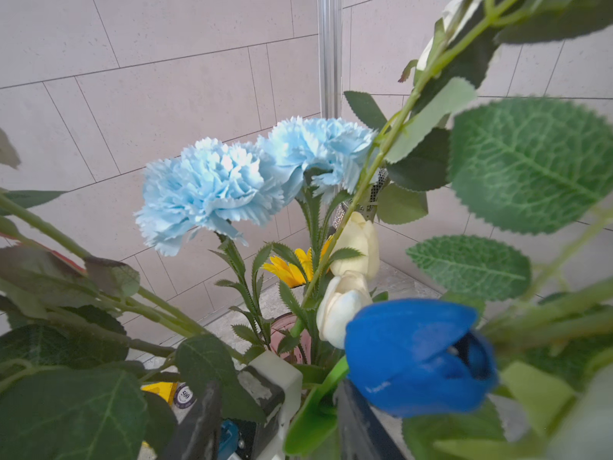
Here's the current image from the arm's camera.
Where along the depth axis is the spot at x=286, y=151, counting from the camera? Around 13.0 cm.
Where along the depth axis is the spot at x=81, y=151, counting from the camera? Around 35.7 cm.
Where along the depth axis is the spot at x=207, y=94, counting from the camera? Around 44.1 cm.
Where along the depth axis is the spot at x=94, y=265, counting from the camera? Around 10.7 cm.
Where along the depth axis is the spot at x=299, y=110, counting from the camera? Around 55.9 cm.
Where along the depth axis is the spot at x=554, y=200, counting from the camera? Around 7.3 cm.
